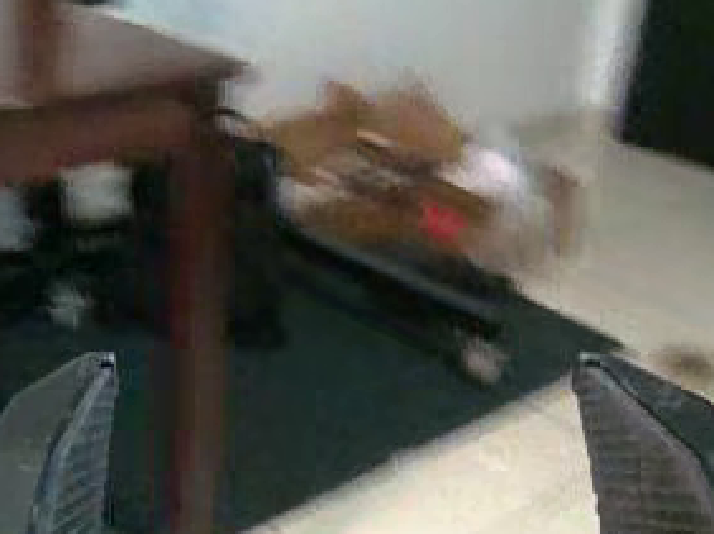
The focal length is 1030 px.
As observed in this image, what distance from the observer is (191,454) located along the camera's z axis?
93.7cm

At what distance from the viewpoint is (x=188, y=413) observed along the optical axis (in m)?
0.923

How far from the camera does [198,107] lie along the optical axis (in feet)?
2.700

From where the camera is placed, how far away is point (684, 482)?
8.9 cm

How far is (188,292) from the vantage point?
2.867 ft

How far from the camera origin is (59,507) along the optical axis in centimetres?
8.3

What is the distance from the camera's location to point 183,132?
2.699ft

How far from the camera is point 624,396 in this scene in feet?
0.331

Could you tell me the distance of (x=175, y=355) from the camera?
0.906 m
